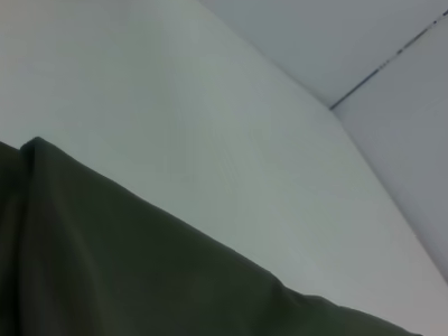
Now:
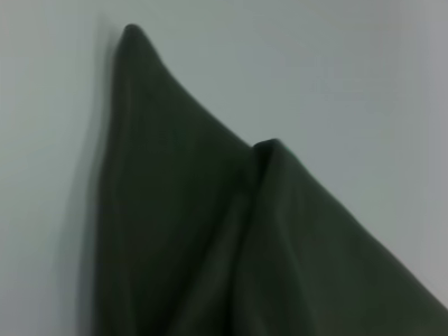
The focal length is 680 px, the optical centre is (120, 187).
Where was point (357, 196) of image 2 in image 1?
[140, 177]
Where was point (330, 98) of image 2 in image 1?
[98, 99]
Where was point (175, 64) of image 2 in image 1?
out of view
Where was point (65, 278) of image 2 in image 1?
out of view
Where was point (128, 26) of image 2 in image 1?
out of view
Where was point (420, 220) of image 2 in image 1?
[204, 187]
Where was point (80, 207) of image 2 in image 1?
out of view
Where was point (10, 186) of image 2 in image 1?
out of view
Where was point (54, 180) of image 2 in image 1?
out of view
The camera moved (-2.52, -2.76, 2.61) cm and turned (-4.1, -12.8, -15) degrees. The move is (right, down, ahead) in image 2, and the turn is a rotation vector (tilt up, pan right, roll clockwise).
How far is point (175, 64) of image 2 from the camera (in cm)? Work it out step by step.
In image 1: out of view, so can't triangulate
Estimated depth ≈ 33.0 cm
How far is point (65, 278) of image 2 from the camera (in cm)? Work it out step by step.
In image 1: out of view, so can't triangulate
Estimated depth ≈ 22.0 cm
